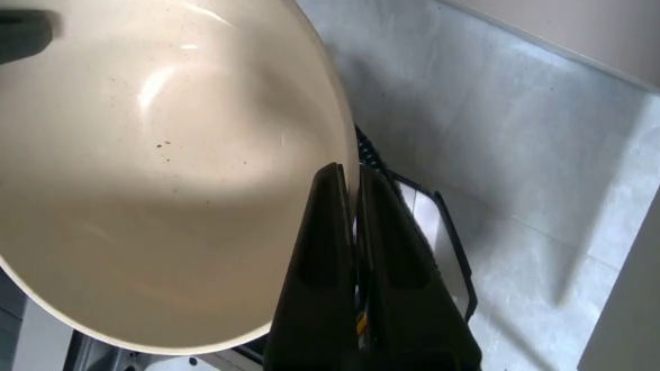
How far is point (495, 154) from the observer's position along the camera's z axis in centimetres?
63.3

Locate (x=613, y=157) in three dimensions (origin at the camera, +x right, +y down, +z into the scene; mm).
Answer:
(448, -44, 588)

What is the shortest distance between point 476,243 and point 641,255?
0.761ft

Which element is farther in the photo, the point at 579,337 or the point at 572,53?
the point at 579,337

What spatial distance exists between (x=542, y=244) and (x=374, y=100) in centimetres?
38.7

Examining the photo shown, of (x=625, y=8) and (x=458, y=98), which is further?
(x=458, y=98)

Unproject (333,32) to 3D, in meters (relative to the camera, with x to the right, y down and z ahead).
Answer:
(0.006, -0.275, 0.659)

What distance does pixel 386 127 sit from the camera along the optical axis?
0.670m

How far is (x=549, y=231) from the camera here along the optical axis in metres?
0.640

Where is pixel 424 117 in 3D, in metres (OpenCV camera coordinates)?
(0.166, -0.119, 0.649)

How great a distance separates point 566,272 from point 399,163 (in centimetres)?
34.6

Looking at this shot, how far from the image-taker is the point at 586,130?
0.589m

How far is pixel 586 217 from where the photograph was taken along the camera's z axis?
0.619m

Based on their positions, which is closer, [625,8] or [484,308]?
[625,8]

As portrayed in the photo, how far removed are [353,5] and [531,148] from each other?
15.27 inches

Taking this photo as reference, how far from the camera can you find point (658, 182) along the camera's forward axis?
1.906 ft

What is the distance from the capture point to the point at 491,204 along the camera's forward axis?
0.654 meters

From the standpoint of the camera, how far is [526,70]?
591mm

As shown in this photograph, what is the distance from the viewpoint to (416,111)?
0.650m

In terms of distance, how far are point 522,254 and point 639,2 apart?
40.5cm

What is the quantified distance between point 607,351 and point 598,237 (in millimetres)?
188
